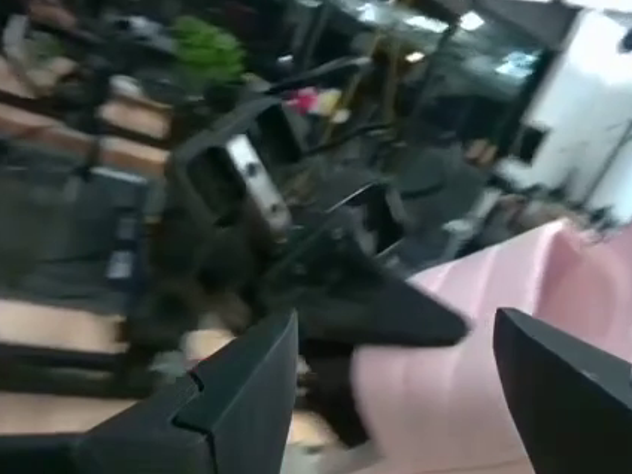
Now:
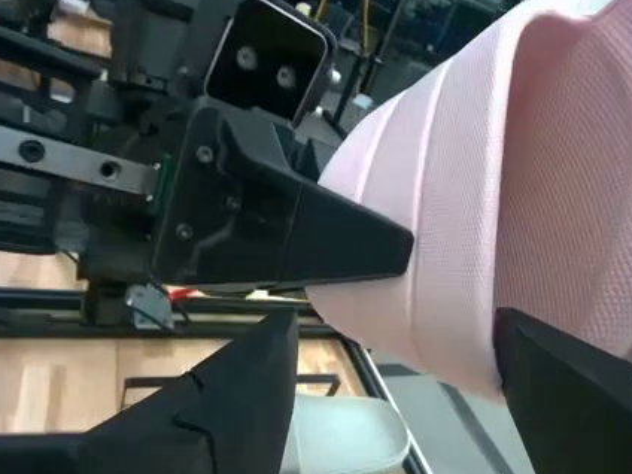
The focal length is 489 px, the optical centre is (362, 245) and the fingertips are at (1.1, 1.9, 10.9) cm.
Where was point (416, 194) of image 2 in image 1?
[473, 309]
